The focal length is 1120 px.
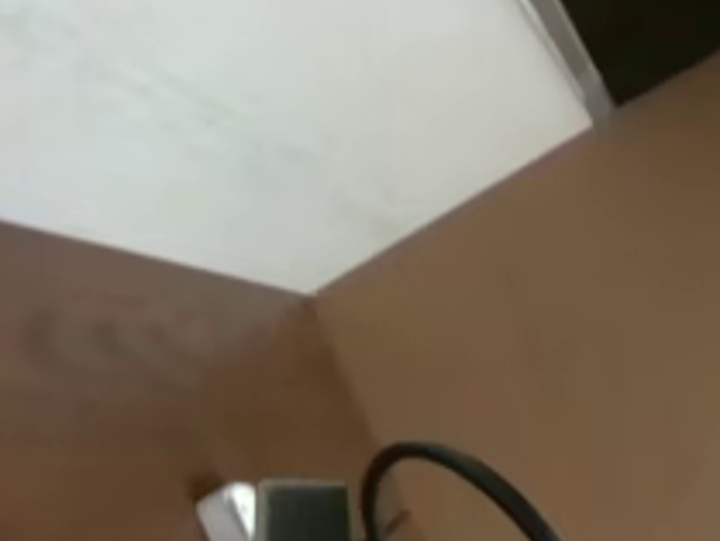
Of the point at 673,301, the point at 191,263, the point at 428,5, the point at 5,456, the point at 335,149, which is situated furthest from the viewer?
the point at 673,301

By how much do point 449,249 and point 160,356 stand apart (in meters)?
0.416

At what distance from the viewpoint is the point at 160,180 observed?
0.797m

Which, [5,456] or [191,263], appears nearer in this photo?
[5,456]

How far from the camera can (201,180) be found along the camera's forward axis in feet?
2.728

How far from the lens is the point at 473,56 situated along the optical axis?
84.8 centimetres

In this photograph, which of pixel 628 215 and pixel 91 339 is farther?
pixel 628 215

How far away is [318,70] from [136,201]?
6.82 inches

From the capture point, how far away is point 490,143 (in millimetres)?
1045

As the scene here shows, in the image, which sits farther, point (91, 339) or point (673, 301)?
point (673, 301)

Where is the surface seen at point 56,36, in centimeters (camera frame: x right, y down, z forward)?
(-15.7, -12.1, 57.0)

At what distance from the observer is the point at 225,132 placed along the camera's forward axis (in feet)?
2.528

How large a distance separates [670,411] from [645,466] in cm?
5.8

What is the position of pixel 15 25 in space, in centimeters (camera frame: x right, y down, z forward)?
(-17.2, -12.2, 55.0)

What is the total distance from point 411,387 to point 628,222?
276 mm

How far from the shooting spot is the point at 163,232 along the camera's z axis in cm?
88.7

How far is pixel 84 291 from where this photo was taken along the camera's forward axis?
0.796m

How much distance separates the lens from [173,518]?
748mm

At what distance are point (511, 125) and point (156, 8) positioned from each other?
20.01 inches

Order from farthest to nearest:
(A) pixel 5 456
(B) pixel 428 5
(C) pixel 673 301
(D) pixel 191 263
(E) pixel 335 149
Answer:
(C) pixel 673 301
(D) pixel 191 263
(E) pixel 335 149
(B) pixel 428 5
(A) pixel 5 456

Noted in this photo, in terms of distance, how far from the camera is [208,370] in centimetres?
91.3

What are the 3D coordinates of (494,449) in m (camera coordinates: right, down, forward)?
(0.133, 0.179, 1.134)

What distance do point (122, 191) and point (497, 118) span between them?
36.5cm
